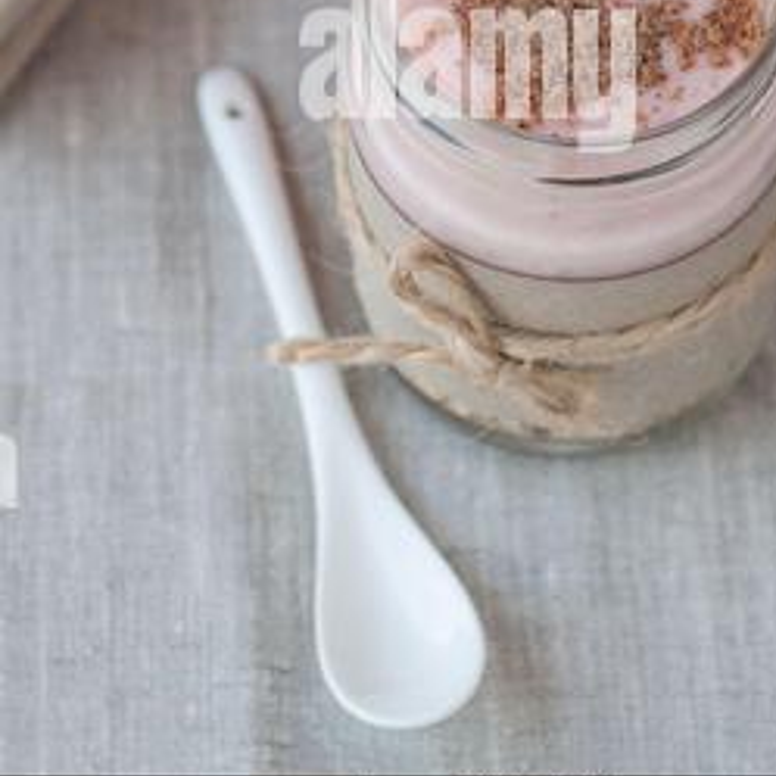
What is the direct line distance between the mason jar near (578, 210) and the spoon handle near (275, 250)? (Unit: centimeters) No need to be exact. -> 9 cm
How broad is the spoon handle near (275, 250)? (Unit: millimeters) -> 8 mm
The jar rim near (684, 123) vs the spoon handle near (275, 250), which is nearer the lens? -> the jar rim
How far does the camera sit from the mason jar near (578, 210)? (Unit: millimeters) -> 539 mm
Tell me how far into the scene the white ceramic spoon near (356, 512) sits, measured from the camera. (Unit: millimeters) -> 591 mm
